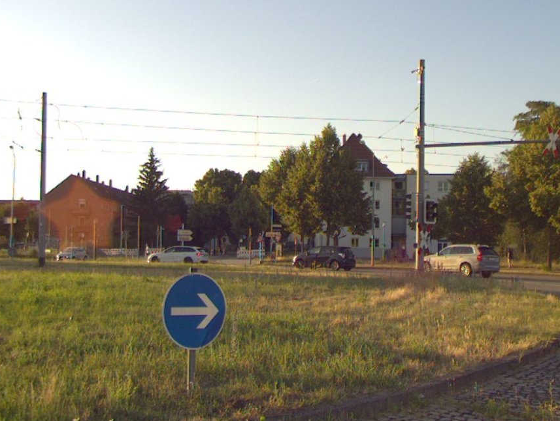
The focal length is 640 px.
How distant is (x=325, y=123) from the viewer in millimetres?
59891

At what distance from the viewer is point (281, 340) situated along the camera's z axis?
289 inches

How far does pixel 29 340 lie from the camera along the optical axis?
675cm

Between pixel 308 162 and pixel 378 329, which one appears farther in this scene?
pixel 308 162

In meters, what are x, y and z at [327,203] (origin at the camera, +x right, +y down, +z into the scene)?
(4.16, -0.57, 56.93)

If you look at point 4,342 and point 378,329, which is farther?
point 378,329

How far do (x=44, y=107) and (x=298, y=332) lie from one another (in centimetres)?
2900

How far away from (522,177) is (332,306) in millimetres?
40769

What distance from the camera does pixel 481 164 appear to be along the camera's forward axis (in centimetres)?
6071

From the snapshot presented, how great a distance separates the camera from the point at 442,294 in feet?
48.5

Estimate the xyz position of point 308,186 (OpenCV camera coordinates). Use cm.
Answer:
(245, -202, 5707)

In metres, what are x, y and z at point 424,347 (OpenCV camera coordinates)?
(1.65, 1.51, 7.34)

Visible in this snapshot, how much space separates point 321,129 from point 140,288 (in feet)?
157

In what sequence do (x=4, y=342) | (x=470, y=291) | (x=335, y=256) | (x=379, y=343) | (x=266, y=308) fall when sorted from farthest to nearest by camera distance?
(x=335, y=256)
(x=470, y=291)
(x=266, y=308)
(x=379, y=343)
(x=4, y=342)

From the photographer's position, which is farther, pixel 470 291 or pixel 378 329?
pixel 470 291

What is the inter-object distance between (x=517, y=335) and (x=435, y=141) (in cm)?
1897

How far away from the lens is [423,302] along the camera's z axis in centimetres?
1306

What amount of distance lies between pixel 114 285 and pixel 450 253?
26.8 m

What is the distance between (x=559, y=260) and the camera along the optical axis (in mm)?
53683

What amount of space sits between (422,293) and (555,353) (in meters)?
6.65

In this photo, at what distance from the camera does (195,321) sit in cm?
522

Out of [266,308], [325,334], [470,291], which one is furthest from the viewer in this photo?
[470,291]

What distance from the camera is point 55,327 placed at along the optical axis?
766cm
